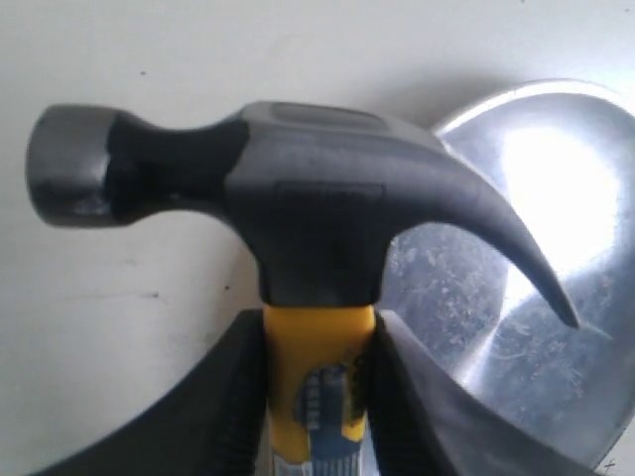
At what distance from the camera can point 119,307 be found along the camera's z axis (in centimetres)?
14.6

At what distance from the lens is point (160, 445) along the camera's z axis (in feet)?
0.21

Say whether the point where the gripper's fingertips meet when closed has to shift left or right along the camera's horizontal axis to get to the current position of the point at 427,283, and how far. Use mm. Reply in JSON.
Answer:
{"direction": "right", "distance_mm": 41}

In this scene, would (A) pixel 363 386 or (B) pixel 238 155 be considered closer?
(B) pixel 238 155

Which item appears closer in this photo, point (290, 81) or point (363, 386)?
point (363, 386)

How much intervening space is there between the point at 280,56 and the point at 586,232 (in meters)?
0.16

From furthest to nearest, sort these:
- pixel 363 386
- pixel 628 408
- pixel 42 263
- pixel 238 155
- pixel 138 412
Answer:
pixel 628 408 → pixel 138 412 → pixel 42 263 → pixel 363 386 → pixel 238 155

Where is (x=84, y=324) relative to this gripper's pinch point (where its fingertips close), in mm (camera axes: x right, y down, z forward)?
(-69, 0, 23)

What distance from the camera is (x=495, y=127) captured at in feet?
0.58

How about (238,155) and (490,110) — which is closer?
(238,155)

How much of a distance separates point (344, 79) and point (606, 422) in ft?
0.70

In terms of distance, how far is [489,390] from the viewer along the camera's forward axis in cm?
22.0

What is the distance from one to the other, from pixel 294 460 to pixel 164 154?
7.8 centimetres

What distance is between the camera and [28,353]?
0.454ft

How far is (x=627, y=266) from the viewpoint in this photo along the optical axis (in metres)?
0.23

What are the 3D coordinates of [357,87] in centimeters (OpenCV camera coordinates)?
(1.4, -4.2, 16.1)

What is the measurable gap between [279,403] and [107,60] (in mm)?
97

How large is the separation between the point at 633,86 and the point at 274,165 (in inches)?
8.15

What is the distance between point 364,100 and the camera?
0.16 metres

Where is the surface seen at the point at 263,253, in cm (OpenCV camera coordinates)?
(-0.9, 0.6, 8.4)

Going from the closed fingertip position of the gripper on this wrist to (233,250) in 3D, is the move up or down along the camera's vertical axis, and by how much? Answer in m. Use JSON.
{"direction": "up", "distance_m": 0.021}

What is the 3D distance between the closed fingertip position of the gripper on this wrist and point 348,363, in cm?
2.0

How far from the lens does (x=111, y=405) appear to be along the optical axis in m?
0.15

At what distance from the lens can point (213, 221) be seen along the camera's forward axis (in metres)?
0.15

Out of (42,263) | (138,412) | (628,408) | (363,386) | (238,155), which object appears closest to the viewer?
(238,155)

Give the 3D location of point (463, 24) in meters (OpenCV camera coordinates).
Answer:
(0.052, -0.067, 0.172)

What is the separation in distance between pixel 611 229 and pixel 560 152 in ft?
0.17
